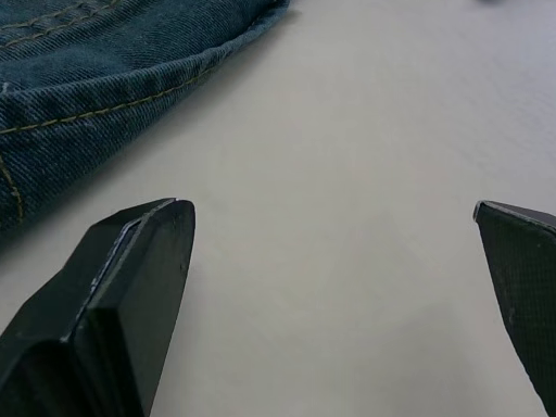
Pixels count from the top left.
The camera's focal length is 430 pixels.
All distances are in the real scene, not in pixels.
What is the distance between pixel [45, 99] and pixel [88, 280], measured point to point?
70 mm
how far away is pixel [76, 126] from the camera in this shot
119 mm
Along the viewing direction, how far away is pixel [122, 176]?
140 mm
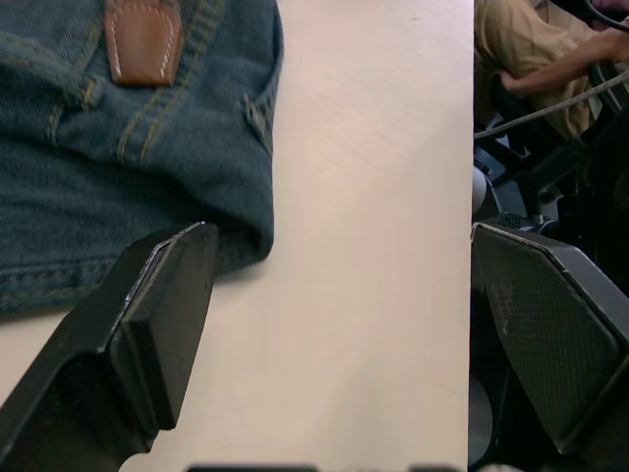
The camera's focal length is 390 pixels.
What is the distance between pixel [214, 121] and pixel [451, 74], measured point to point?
237 mm
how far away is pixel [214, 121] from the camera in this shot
161 mm
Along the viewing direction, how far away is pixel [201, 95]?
174 mm
